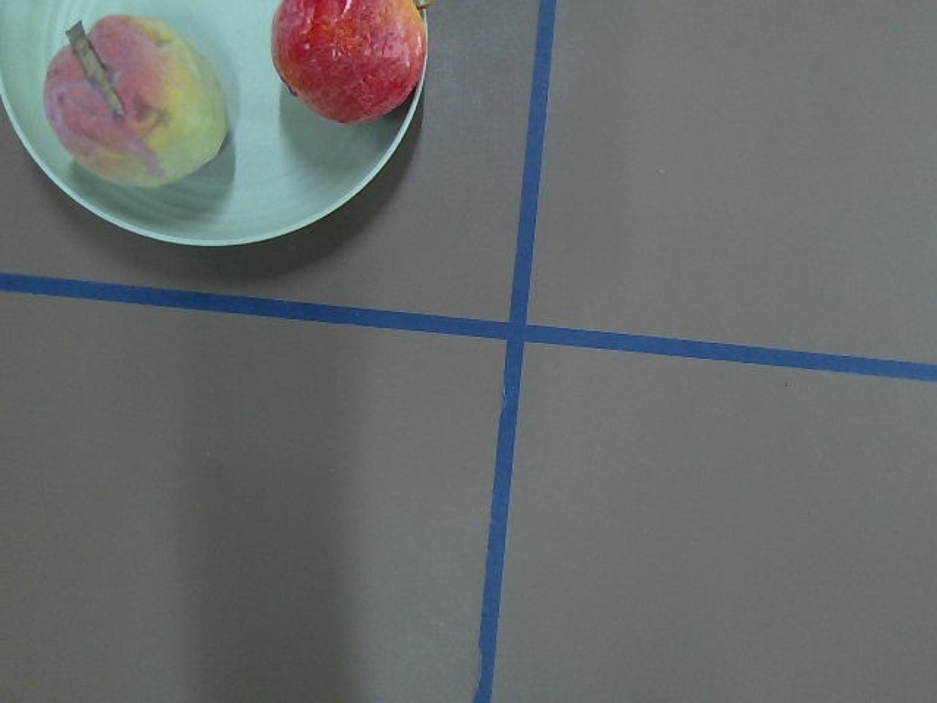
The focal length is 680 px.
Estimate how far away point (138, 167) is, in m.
0.332
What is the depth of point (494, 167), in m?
0.402
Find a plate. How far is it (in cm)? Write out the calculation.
Location: (290, 164)
Opposite edges: (12, 123), (409, 123)
Apparent size = 409 - 12 = 397 px
Real size ≈ 20.4 cm
Distance from the camera = focal length × real size / apparent size = 680 × 20.4 / 397 = 34.9 cm
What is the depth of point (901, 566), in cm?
42.0
